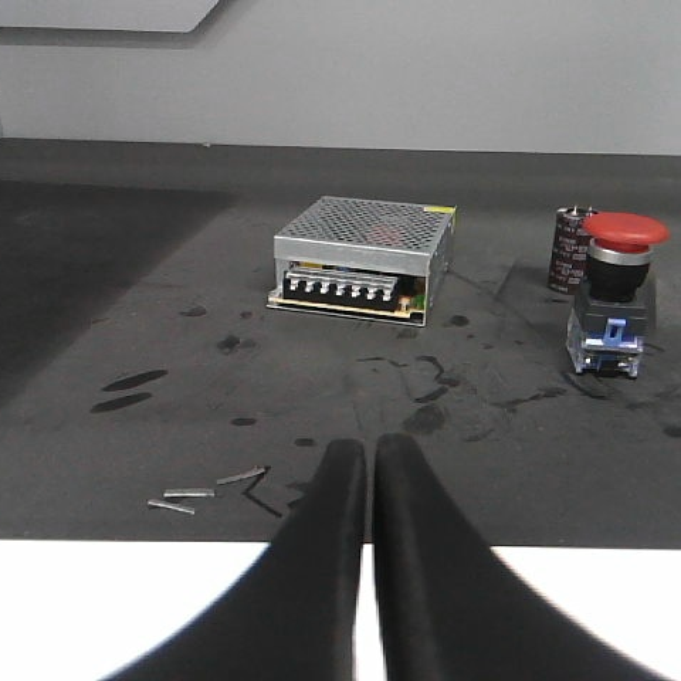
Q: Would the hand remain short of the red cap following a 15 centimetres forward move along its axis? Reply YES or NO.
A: YES
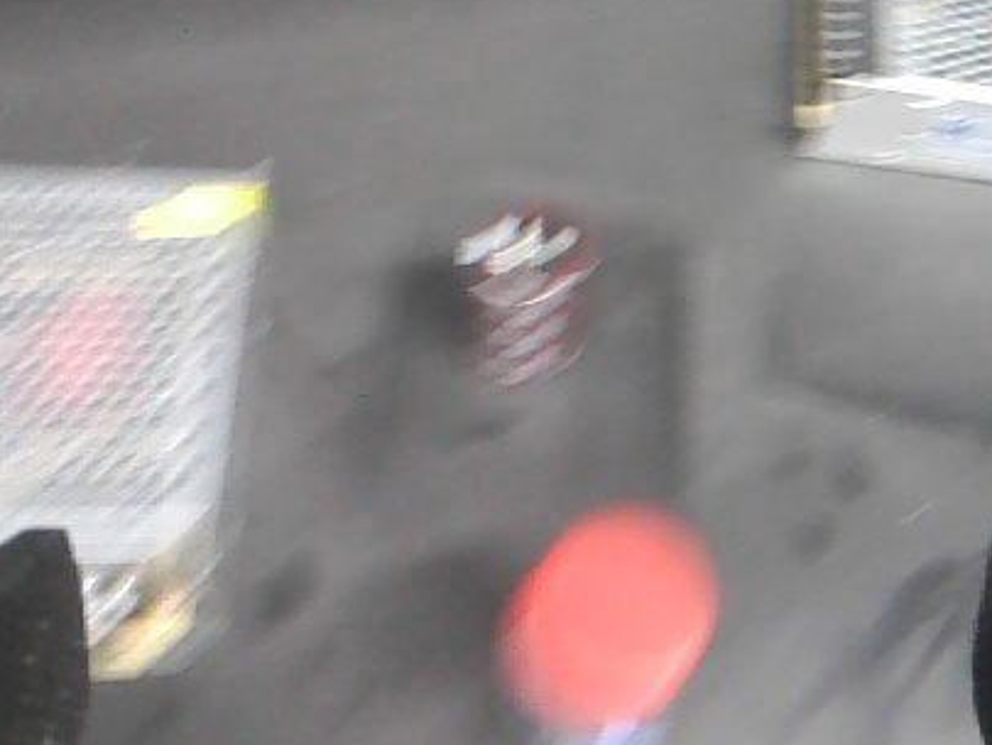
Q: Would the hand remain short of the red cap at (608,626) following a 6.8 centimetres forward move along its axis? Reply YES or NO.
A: YES
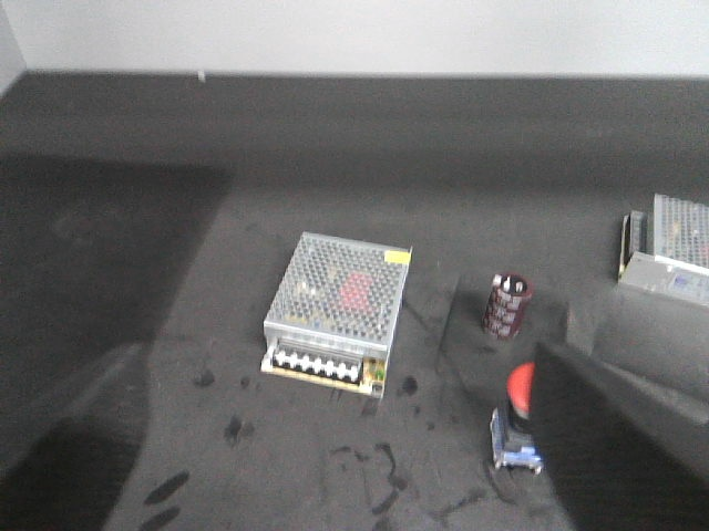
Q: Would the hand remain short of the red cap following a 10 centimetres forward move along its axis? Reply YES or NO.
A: YES
